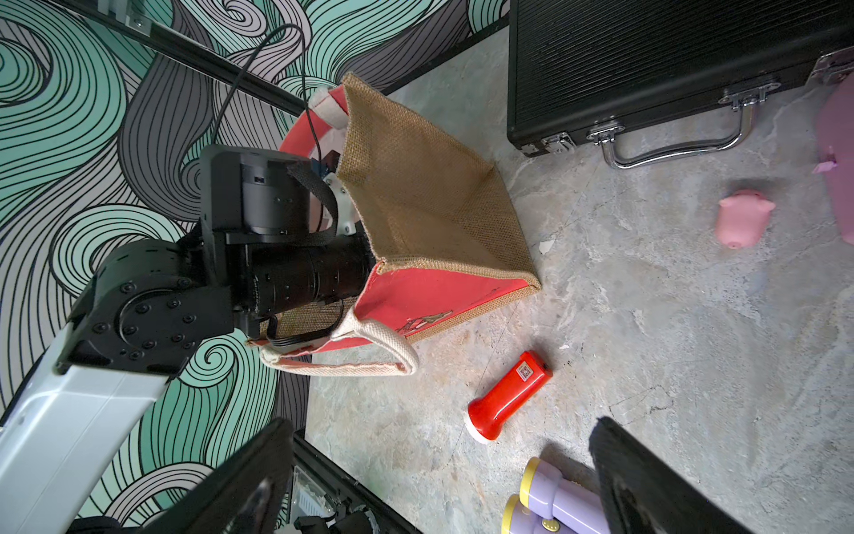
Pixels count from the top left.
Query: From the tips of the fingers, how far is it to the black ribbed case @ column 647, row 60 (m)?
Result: ~0.339 metres
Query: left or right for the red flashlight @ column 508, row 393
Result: right
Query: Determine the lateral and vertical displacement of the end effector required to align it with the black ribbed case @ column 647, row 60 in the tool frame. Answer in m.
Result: right by 0.188 metres and up by 0.120 metres
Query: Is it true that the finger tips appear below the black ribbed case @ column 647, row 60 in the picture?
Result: yes
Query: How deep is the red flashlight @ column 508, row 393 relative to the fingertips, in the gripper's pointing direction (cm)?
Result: ~18.5 centimetres
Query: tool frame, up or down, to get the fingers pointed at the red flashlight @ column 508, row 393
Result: down
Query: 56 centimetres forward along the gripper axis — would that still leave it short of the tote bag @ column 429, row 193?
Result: no
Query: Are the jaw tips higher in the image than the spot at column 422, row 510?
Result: yes
